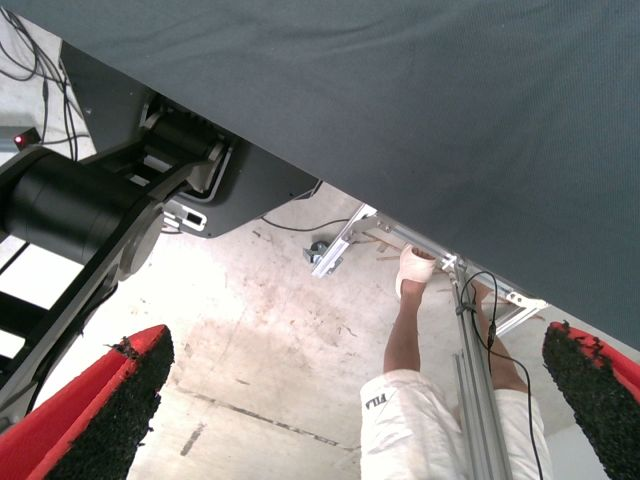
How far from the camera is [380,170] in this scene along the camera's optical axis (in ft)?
0.812

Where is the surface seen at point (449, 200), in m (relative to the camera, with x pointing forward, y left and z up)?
(0.253, -0.082, 0.022)

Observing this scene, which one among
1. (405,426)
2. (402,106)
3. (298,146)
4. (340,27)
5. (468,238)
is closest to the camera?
(340,27)

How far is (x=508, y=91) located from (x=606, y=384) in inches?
7.02

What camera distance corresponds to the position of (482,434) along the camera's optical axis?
0.797 m

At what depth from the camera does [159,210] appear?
0.285 metres

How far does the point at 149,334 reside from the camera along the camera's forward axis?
0.085 m

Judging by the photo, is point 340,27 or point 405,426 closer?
point 340,27

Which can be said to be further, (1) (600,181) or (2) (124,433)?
(1) (600,181)

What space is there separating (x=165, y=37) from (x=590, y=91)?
9.22 inches

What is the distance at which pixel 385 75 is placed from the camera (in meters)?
0.214

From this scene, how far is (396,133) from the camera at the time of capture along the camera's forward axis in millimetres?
232

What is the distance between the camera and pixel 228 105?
23.3cm

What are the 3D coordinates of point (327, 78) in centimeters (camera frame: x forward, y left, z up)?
(21.8, -0.1, 8.9)

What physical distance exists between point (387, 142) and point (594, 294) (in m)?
0.198

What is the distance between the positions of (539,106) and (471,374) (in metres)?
0.823

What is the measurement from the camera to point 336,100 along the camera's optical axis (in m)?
0.225

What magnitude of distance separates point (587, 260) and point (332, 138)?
19.8 cm

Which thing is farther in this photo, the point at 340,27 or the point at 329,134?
the point at 329,134

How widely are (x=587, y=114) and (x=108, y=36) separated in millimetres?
272

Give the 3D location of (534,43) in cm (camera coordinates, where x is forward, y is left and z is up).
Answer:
(19.4, -10.7, 9.8)

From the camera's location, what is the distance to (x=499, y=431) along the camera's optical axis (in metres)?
0.794

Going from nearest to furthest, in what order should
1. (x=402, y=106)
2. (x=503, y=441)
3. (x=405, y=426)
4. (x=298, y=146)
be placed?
(x=402, y=106) → (x=298, y=146) → (x=503, y=441) → (x=405, y=426)
